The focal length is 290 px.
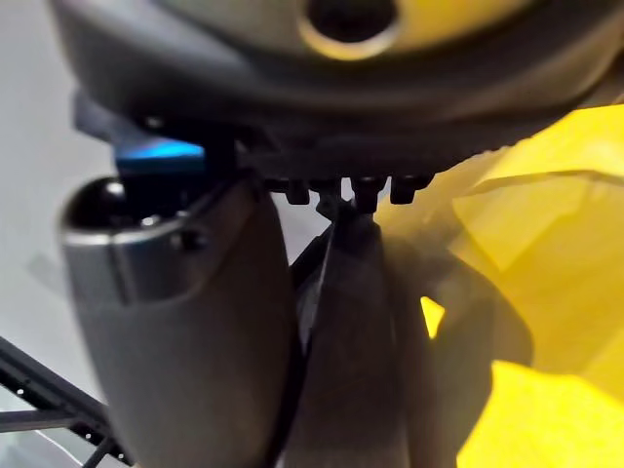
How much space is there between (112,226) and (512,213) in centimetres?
11.7

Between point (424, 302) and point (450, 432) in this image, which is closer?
point (450, 432)

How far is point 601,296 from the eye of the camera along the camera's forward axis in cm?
6.7

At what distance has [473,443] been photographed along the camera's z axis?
6.5 cm

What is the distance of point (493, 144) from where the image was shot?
0.07 m

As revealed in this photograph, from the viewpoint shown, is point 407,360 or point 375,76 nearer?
point 375,76

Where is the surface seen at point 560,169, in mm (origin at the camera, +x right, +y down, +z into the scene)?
(84, -24, 103)

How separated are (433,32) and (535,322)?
0.07 meters

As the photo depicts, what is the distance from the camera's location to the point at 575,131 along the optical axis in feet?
0.36

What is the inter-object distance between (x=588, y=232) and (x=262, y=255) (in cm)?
8.6

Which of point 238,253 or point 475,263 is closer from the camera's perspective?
point 238,253

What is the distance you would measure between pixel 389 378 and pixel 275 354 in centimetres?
2.7

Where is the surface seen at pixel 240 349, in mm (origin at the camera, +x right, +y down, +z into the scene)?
(-15, 21, 57)

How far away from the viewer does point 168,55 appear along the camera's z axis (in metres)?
0.05

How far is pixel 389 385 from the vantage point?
0.220 ft

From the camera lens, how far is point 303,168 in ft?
0.26

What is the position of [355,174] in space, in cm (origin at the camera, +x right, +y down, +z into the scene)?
(1.1, -1.8, 8.4)

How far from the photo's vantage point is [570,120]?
11.5 centimetres

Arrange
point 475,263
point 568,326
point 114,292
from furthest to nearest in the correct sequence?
point 475,263 → point 568,326 → point 114,292

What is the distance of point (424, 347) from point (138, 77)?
9.4 cm

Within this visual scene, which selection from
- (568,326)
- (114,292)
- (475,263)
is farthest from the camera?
(475,263)

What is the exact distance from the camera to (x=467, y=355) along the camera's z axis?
0.257 ft
